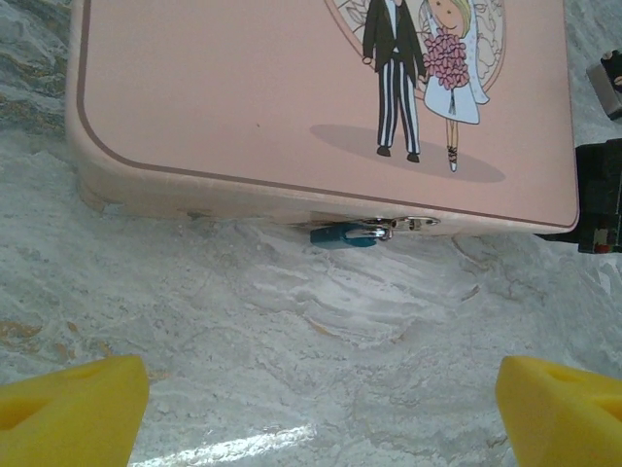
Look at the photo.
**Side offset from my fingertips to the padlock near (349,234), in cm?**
1.3 centimetres right

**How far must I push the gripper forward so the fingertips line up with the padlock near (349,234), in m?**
0.093 metres

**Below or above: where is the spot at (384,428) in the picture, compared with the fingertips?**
below

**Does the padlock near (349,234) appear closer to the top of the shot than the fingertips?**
yes

